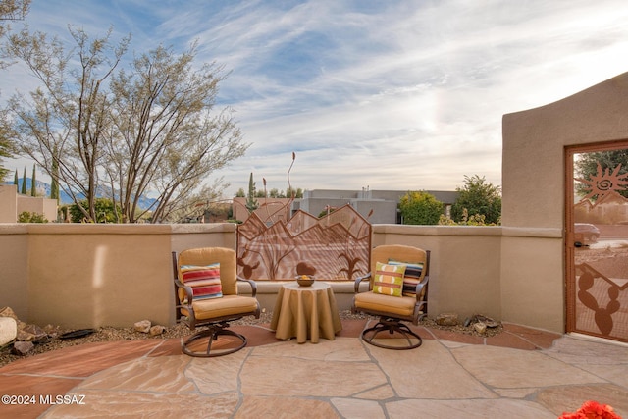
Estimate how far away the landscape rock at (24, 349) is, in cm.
385.5
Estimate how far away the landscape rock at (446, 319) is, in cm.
498.0
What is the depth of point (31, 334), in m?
4.105
